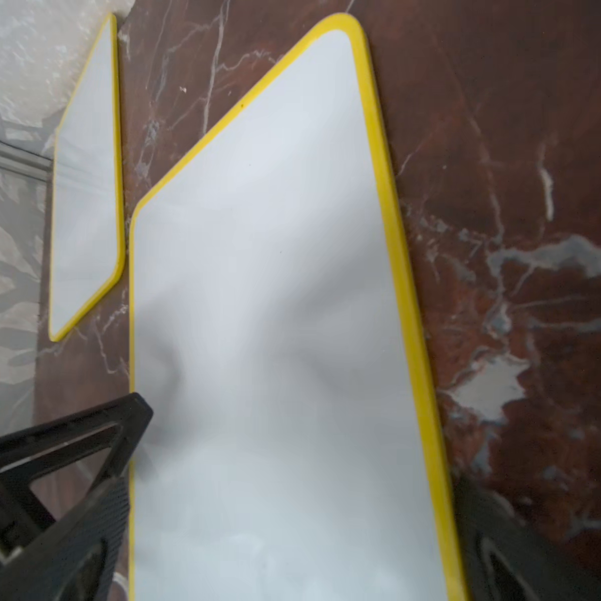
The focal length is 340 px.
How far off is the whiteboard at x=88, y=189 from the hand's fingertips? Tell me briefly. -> Approximately 37.6 cm.
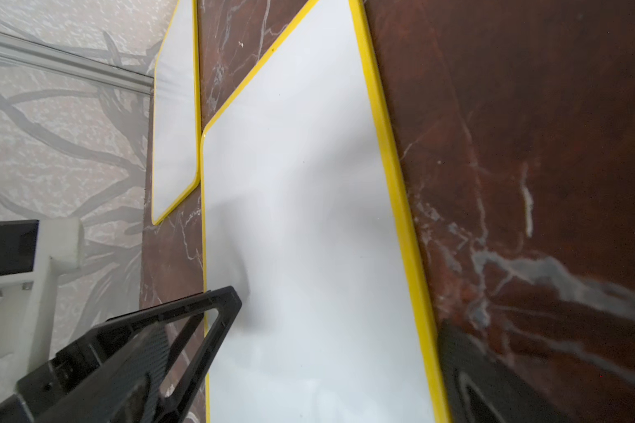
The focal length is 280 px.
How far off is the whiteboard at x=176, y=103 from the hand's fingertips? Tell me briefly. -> Approximately 37.1 cm.
